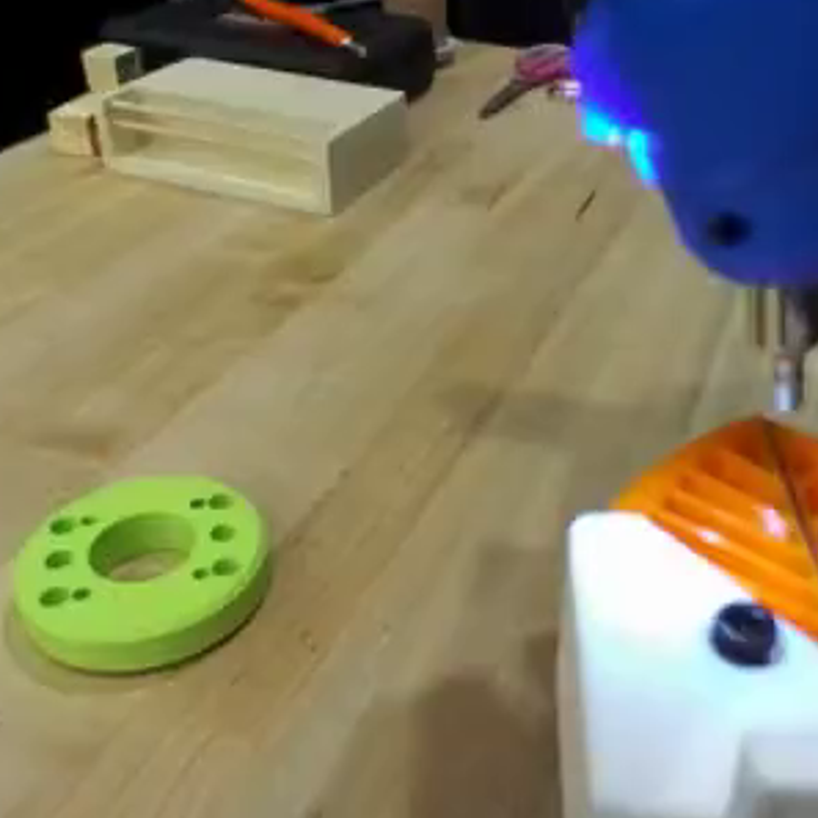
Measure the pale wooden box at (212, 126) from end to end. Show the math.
True size ≈ 21.0 cm
Edges: (102, 107), (400, 160)
Size in pixels = √((400 − 102)² + (160 − 107)²) = 303 px
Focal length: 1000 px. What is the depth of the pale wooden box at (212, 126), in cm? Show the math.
Distance = focal length × true size / size in pixels = 1000 × 21.0 / 303 = 69.3 cm
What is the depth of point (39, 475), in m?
0.433
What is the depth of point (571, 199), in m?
0.699
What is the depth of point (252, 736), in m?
0.327
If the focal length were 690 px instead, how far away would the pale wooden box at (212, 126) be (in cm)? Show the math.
Distance = focal length × true size / size in pixels = 690 × 21.0 / 303 = 47.8 cm
